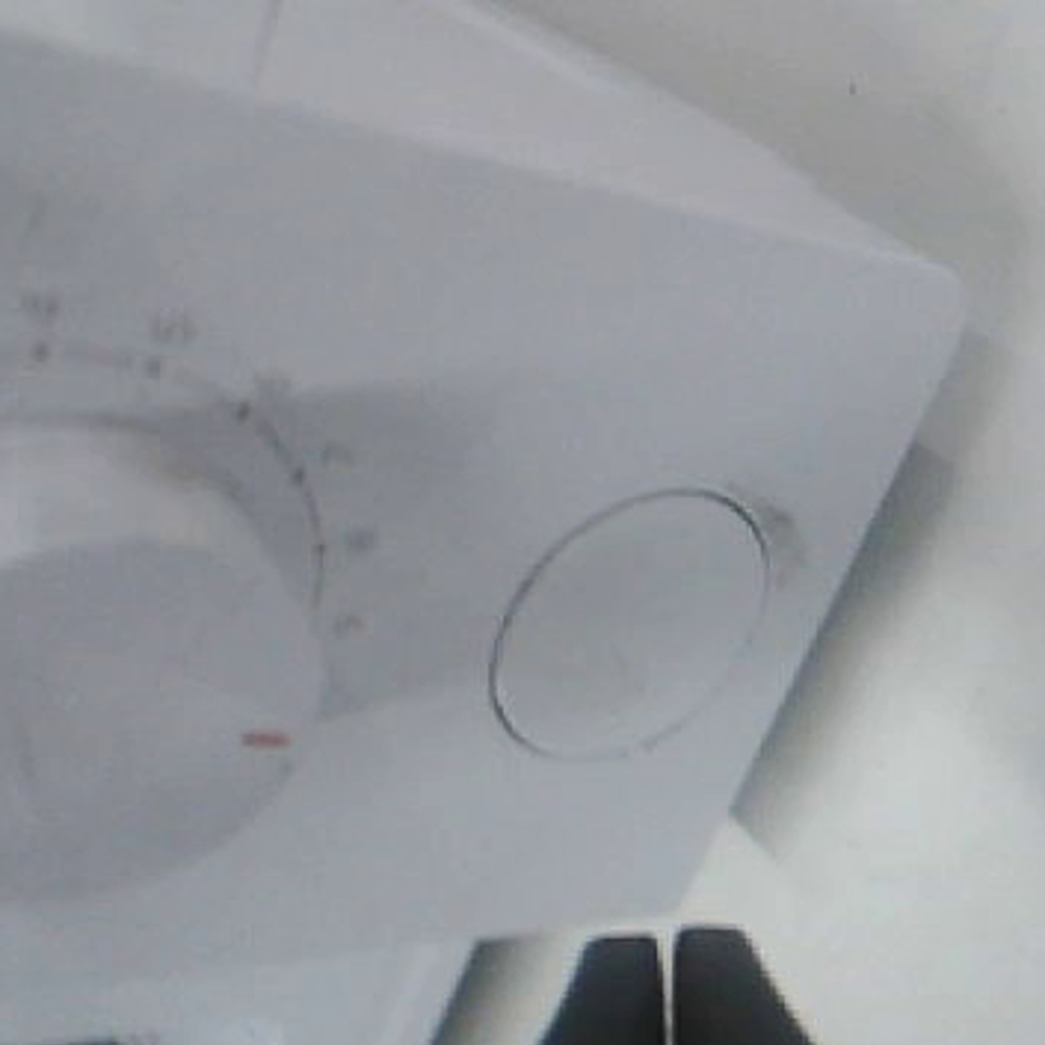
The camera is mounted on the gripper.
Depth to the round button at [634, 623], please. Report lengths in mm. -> 157
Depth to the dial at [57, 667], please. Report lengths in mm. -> 110
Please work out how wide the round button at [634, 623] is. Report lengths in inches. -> 1.3
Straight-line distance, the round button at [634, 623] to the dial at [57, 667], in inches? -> 2.5
